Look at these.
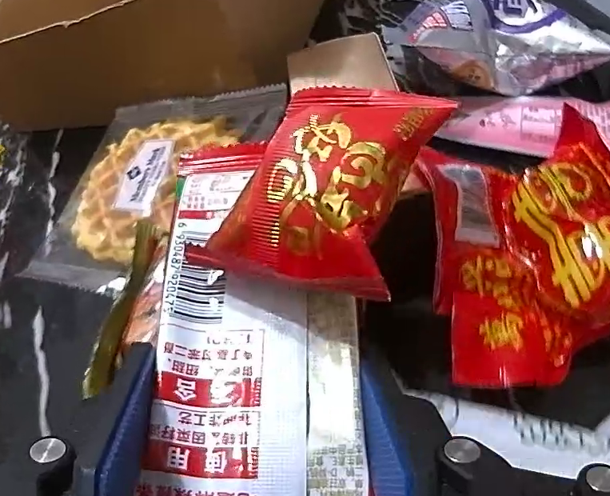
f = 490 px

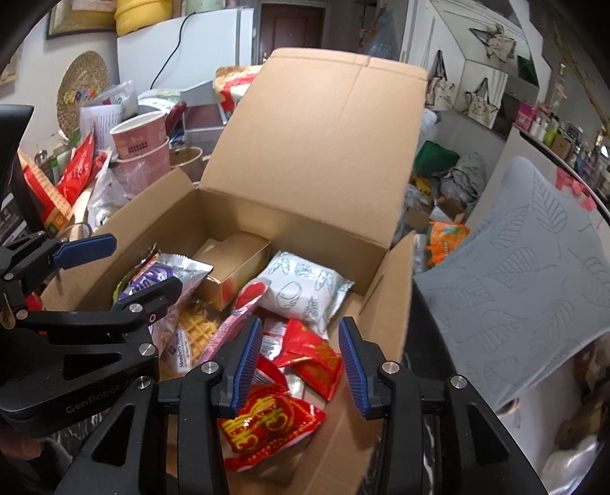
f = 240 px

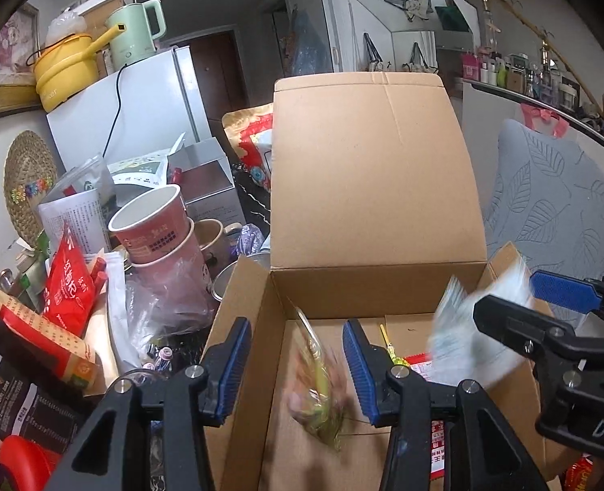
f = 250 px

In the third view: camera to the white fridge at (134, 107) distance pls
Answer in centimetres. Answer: around 52.8 centimetres
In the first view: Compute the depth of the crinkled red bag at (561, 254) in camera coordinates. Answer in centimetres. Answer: around 13.5 centimetres
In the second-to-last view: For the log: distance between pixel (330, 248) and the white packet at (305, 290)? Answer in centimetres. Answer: around 5.6 centimetres
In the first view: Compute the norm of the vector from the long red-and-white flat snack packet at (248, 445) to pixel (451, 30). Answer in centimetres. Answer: around 18.0 centimetres
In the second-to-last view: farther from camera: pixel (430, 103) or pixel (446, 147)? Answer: pixel (446, 147)
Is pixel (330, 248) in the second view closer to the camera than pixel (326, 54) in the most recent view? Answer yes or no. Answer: yes
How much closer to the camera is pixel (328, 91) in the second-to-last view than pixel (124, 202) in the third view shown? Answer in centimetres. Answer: 11.8 centimetres
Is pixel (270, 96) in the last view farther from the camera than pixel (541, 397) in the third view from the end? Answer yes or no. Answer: yes
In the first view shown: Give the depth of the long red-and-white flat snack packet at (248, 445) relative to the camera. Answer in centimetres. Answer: around 10.0 centimetres
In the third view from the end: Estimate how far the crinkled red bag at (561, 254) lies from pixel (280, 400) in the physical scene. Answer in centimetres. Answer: around 9.3 centimetres
